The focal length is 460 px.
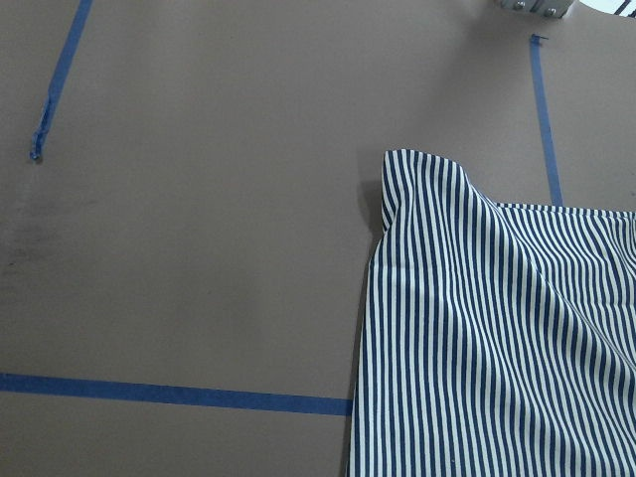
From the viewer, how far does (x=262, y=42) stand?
0.388 m

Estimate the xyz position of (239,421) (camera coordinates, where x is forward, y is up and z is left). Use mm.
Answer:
(276, -108, 47)

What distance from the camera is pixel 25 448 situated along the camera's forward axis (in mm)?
254

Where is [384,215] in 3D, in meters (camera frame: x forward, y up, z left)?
(0.339, 0.019, -0.048)

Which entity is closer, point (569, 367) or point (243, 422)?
point (243, 422)

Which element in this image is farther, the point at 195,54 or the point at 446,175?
the point at 195,54

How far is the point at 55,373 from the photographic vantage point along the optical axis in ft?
0.888

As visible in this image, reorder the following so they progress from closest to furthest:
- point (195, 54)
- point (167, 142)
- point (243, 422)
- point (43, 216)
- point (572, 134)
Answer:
point (243, 422)
point (43, 216)
point (167, 142)
point (195, 54)
point (572, 134)

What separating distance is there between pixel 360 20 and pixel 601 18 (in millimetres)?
258

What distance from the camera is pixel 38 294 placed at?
0.938 feet

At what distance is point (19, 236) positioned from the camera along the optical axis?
298mm

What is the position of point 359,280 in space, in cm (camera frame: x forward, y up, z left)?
(32.3, -2.8, -2.9)

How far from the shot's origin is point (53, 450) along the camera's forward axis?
25.6cm

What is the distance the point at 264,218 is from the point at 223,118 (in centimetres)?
8.9

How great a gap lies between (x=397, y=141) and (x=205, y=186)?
6.15 inches

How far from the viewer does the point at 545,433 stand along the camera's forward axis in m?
0.294

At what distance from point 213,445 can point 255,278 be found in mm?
105

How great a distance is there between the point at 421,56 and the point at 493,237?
0.181 metres

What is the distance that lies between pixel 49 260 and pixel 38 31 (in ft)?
0.636

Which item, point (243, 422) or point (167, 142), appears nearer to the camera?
point (243, 422)

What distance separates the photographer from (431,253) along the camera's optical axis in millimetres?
325

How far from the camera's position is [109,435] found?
263mm

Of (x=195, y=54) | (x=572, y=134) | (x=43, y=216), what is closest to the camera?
(x=43, y=216)
